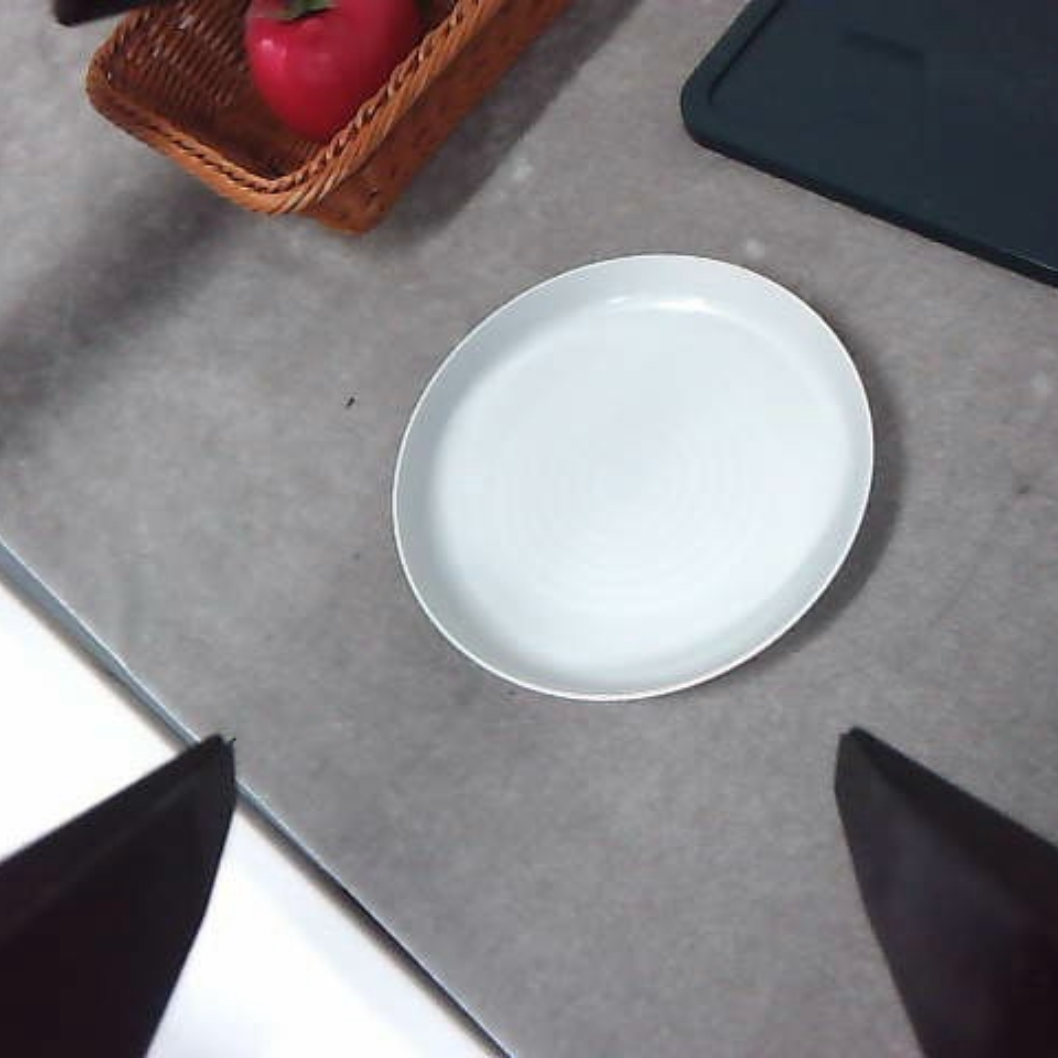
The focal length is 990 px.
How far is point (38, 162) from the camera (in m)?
0.60
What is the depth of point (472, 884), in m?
0.35
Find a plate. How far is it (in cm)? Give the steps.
Pixel: (633, 468)
Edges: (460, 650), (806, 304)
Size in the image = √((806 − 460)² + (650 − 304)²) = 489 px
True size ≈ 18.6 cm
Depth = focal length × true size ÷ size in the image = 990 × 18.6 ÷ 489 = 37.7 cm
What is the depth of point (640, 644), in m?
0.36
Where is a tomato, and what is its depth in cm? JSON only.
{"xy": [320, 54], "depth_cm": 46.1}
